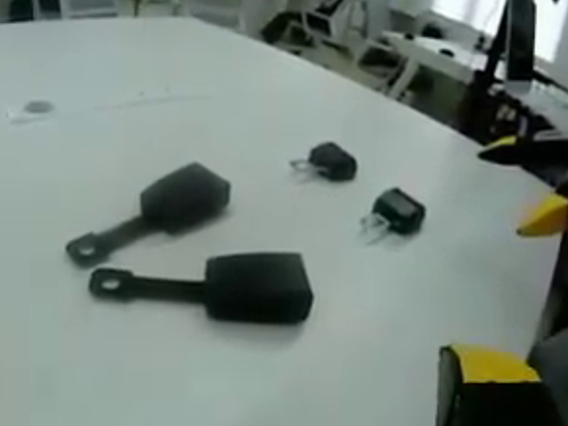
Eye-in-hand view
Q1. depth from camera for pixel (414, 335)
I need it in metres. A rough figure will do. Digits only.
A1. 0.32

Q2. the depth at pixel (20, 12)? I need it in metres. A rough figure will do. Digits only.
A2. 2.13

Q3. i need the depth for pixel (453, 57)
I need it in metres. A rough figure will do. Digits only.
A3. 2.13

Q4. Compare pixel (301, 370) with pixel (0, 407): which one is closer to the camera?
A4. pixel (0, 407)

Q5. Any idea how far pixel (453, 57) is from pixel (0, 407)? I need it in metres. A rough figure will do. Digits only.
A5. 2.46

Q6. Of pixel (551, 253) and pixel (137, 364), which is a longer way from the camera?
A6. pixel (551, 253)

